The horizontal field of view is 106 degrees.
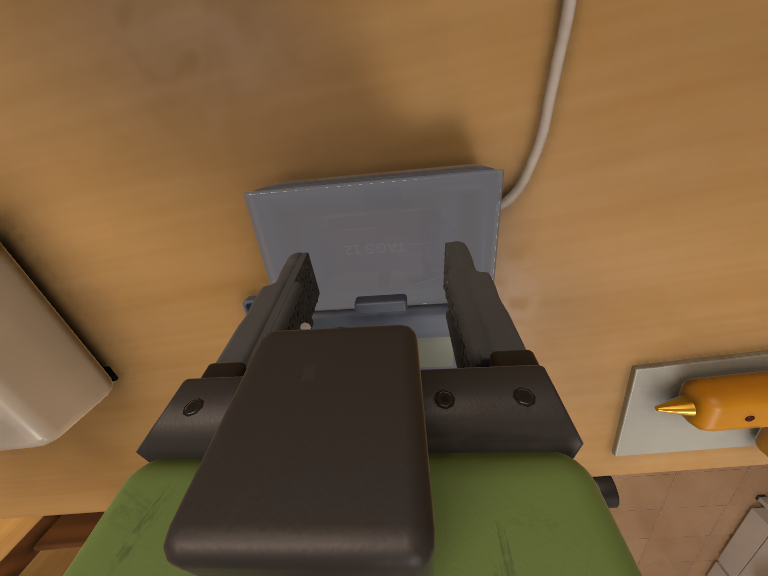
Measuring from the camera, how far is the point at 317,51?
6.11 inches

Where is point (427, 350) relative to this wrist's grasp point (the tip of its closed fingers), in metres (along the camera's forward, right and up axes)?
(0.028, 0.031, -0.051)

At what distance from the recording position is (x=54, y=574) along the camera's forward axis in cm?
116.1

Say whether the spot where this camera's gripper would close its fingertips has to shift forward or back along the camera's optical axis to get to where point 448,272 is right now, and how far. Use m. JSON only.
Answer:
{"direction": "back", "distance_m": 0.021}

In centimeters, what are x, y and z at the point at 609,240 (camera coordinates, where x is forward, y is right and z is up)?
(19.5, 15.3, 3.2)

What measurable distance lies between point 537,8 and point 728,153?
0.465 ft

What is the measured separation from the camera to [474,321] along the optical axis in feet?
0.327

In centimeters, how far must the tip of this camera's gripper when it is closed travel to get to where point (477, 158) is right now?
9.3

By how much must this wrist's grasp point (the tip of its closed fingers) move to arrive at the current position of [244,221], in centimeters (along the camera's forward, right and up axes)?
(4.1, -9.3, 3.6)

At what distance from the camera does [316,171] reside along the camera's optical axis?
0.599ft

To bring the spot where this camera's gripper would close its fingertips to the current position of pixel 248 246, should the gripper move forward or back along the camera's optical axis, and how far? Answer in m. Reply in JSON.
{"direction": "forward", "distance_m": 0.049}

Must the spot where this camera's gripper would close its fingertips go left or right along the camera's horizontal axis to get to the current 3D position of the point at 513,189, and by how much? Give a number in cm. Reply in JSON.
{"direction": "right", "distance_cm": 8.3}

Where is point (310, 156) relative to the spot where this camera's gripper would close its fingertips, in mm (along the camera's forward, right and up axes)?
(21, -42, 71)

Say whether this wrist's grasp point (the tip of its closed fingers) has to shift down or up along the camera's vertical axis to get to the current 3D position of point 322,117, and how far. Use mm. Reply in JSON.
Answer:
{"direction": "up", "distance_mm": 90}

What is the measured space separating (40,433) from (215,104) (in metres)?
0.265

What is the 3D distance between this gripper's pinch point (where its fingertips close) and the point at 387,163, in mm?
70

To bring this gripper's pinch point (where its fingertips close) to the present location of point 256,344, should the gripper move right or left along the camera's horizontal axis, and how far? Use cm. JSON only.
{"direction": "left", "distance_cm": 4.1}

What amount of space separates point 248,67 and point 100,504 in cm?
54.7

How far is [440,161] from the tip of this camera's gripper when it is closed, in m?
0.080

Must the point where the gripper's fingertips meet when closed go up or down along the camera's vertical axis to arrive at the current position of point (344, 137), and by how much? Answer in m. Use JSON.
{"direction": "up", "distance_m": 0.080}
